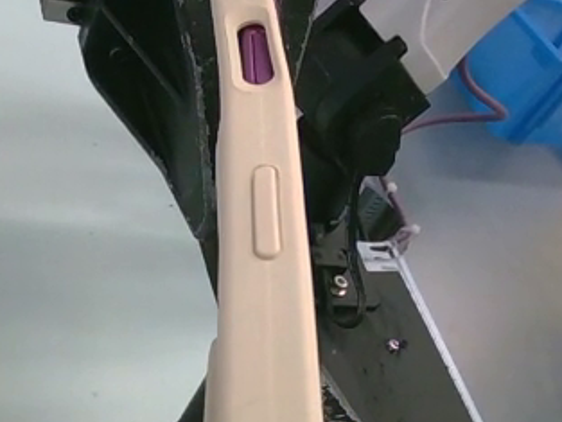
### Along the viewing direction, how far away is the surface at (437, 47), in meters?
about 0.429 meters

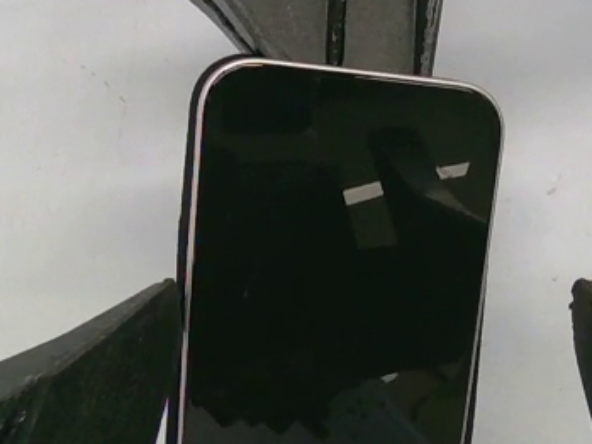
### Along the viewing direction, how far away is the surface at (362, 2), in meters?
about 0.162 meters

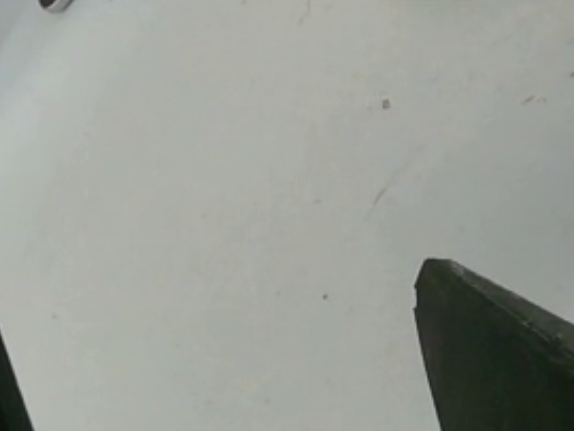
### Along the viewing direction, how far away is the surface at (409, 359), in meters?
about 0.300 meters

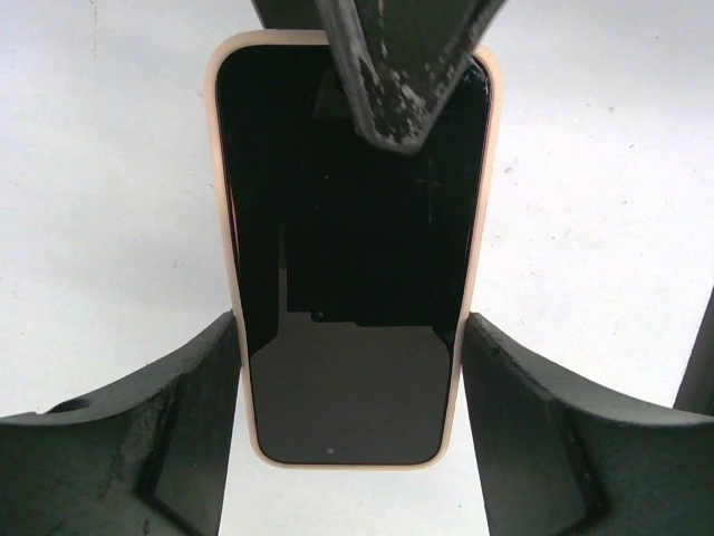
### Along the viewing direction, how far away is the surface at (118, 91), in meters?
about 0.263 meters

